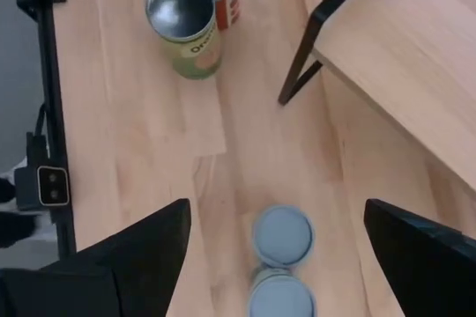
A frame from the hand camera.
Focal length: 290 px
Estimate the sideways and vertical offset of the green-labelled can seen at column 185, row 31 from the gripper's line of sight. Left: 3.1 inches, up: 3.0 inches.
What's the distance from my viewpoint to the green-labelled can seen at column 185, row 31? 10.8 inches.
